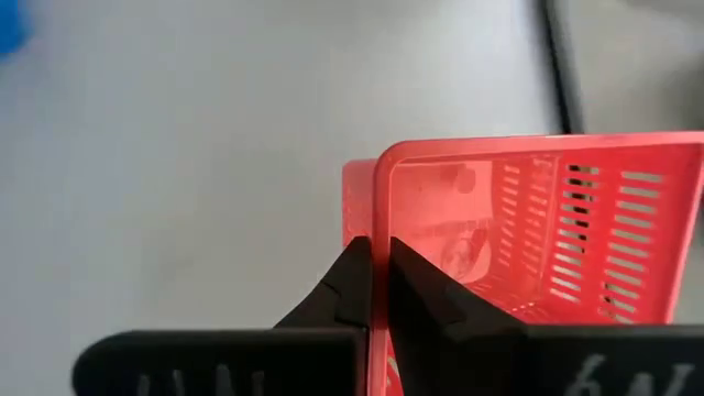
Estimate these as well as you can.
- Roughly how far is the basket near (x=449, y=233) from pixel (x=584, y=299) in the actual scene?
- Around 76 mm.
- Which object lies further away from the lens, the basket near (x=449, y=233) or pixel (x=385, y=292)?
- The basket near (x=449, y=233).
- Nearer to camera: pixel (x=376, y=156), or pixel (x=482, y=70)?
- Pixel (x=376, y=156).
- Checking: how far is pixel (x=677, y=255) from my camera right now?
- Around 155 mm.
- Estimate depth: pixel (x=230, y=116).
- Around 267 mm.
- Taking depth into account, what's the distance between pixel (x=385, y=292) and pixel (x=376, y=156)?
- Around 228 mm.
- How much distance separates the camera from pixel (x=584, y=299)?
- Around 184 mm.
